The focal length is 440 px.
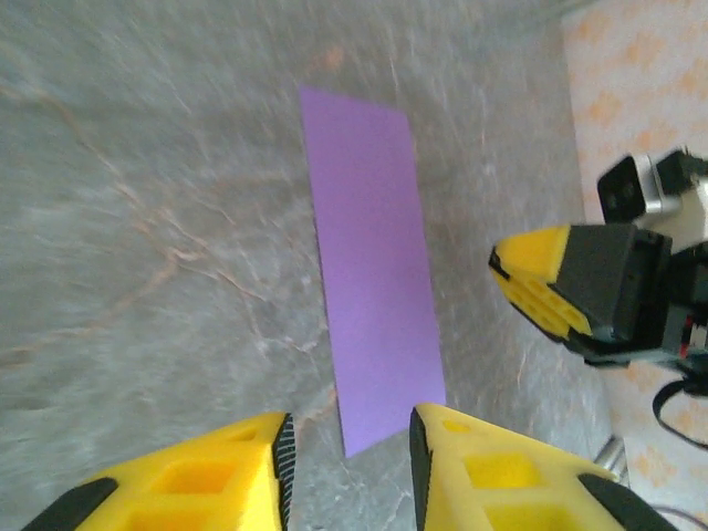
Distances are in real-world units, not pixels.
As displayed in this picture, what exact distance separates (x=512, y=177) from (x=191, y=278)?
36.9 centimetres

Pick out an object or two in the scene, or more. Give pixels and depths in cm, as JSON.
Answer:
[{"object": "paper", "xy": [371, 254], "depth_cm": 25.1}]

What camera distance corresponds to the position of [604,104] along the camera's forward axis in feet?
2.33

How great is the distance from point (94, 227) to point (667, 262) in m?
0.27

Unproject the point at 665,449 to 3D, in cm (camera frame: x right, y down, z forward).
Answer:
(47.7, 27.6, 64.9)

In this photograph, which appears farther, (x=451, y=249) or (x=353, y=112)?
(x=451, y=249)

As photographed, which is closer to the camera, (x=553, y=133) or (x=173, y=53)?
(x=173, y=53)

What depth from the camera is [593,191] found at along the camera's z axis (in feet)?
2.32

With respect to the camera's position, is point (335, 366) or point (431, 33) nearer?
point (335, 366)

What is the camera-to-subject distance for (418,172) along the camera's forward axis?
0.30 metres

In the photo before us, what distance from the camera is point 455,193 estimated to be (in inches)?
13.38

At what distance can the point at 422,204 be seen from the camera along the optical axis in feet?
0.98

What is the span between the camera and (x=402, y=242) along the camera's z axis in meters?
0.28

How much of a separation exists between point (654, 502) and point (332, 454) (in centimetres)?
70.3

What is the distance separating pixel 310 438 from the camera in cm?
20.1

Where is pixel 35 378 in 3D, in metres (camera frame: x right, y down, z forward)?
(-0.091, 0.033, 0.126)

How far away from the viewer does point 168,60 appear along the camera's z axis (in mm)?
169

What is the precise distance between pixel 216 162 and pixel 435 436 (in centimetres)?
14.6
